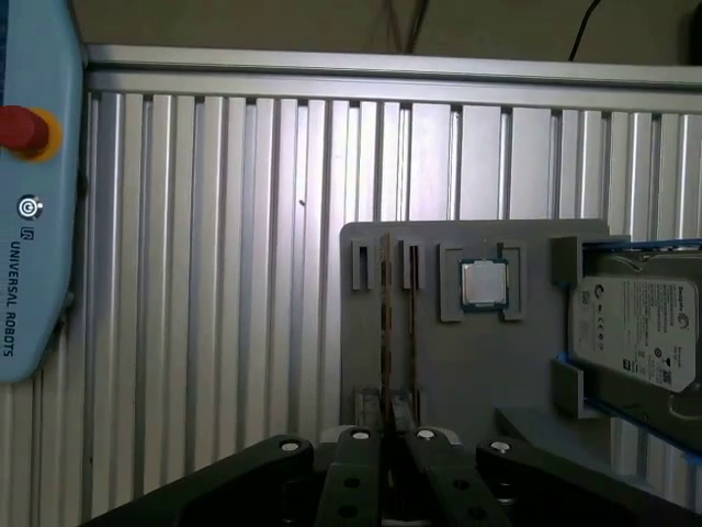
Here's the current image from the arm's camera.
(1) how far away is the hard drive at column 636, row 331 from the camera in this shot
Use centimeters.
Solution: Approx. 24.8 centimeters.
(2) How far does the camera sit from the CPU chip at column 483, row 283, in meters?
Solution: Approx. 0.315 meters.
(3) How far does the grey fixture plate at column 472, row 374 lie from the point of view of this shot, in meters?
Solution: Approx. 0.327 meters.
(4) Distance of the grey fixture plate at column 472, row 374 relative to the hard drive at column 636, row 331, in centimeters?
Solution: Approx. 11.7 centimeters.
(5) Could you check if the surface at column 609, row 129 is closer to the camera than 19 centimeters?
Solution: No.
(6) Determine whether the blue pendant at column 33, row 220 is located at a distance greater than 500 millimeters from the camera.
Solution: No.
